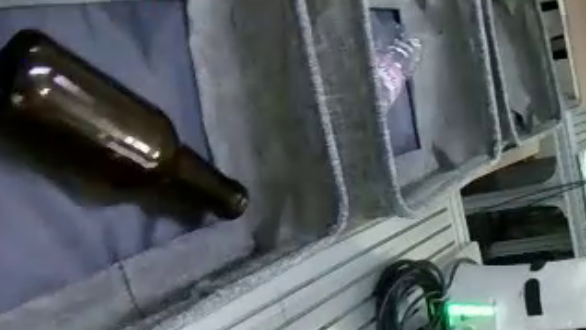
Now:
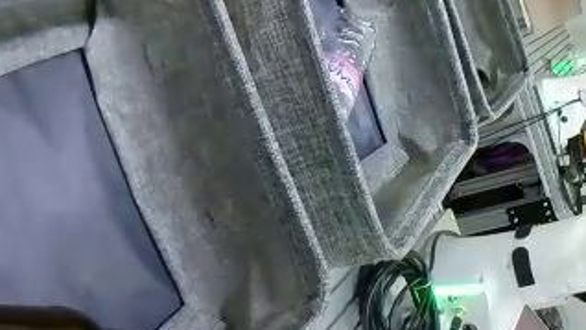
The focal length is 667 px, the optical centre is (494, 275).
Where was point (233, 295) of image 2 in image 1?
[266, 220]
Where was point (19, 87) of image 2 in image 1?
[133, 15]
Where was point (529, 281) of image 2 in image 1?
[537, 311]
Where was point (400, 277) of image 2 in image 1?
[418, 287]
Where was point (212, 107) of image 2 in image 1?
[278, 64]
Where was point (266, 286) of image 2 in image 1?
[294, 215]
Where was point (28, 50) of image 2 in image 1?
out of view
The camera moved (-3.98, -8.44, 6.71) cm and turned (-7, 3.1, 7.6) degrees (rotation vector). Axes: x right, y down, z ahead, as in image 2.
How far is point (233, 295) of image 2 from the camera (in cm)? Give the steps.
In image 1: (266, 220)
Lens distortion: too large to triangulate
Estimated depth ≈ 38.9 cm
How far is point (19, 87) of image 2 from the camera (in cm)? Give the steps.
In image 1: (133, 15)
Lens distortion: too large to triangulate
Estimated depth ≈ 26.6 cm
